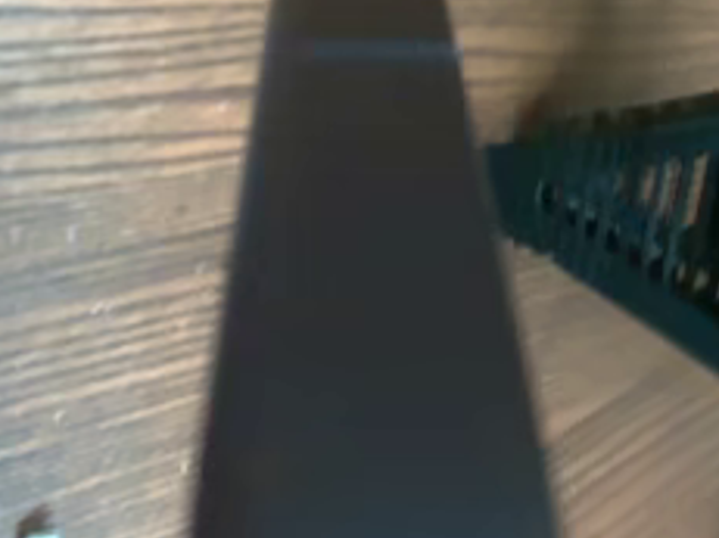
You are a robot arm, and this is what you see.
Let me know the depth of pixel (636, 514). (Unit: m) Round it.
It's roughly 0.39 m from the lens.
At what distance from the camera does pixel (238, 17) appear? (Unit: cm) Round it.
Somewhere near 25 cm.
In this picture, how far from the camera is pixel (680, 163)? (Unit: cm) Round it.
The camera is 21 cm from pixel (680, 163).
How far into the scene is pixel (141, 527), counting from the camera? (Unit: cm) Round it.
Its depth is about 26 cm.
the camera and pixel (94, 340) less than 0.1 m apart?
No.
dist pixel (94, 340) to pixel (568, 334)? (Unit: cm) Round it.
About 17 cm, straight-line.
